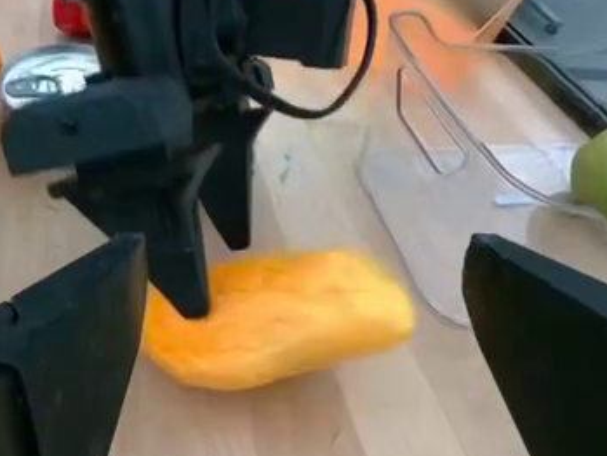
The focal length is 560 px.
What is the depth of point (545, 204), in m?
0.393
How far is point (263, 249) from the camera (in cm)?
31.9
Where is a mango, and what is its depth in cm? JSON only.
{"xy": [280, 315], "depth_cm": 22.5}
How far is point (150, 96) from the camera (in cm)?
16.3
